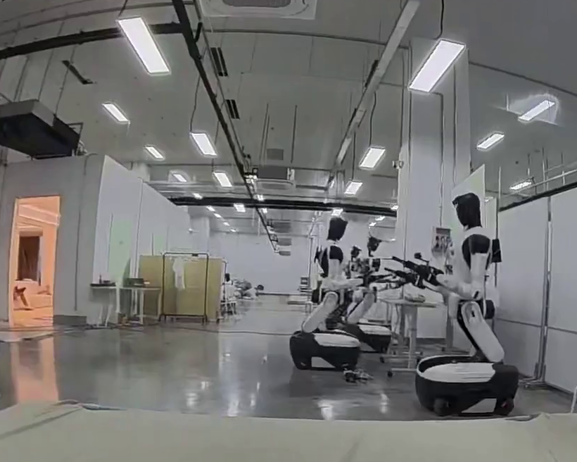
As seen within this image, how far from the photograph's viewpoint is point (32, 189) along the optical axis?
6.837 metres

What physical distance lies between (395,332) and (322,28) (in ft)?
16.319

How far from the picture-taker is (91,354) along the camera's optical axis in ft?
14.273

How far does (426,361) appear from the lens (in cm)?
258.7

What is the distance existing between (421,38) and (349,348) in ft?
17.251

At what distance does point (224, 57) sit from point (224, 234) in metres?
3.504

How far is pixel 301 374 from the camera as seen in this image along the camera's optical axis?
3709mm

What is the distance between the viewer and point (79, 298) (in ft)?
21.237

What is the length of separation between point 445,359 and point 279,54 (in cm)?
630.8

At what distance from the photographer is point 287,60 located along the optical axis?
7234 mm

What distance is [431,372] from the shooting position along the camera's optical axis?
2.396 metres

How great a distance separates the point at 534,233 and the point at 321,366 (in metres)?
2.477

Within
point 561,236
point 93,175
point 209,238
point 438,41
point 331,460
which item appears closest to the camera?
point 331,460

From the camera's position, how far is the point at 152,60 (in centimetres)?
451.7

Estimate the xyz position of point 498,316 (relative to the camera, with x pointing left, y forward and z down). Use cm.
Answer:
(-225.2, 381.7, 86.7)

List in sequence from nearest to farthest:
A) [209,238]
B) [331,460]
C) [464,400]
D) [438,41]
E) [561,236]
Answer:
[331,460] < [464,400] < [561,236] < [438,41] < [209,238]

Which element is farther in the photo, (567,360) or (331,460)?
(567,360)

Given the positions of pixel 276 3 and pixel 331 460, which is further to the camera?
pixel 276 3

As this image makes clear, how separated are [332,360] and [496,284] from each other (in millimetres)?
2019

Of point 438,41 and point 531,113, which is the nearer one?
point 438,41

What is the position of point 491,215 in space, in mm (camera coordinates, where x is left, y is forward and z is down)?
(-2324, 4256, -260)

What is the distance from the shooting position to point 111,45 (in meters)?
6.746

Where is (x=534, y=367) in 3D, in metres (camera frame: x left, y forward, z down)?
(-2.213, 2.981, 1.174)
